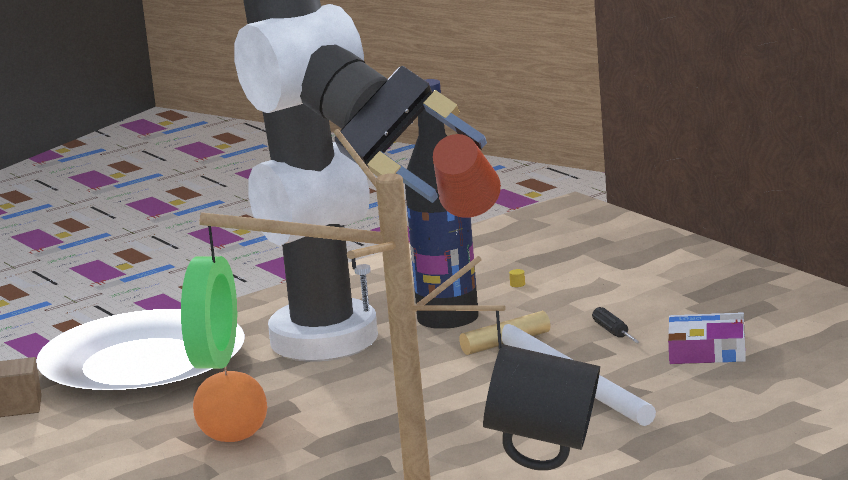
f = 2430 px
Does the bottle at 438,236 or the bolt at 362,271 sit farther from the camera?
the bottle
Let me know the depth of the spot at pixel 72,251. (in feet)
roughly 18.9 feet
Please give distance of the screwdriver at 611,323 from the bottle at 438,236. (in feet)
roughly 0.8 feet
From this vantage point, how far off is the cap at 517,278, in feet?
roughly 10.0 feet
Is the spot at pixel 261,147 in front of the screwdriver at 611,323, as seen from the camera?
nope
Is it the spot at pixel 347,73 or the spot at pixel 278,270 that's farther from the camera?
the spot at pixel 278,270
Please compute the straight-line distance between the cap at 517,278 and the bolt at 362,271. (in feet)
roughly 2.9 feet
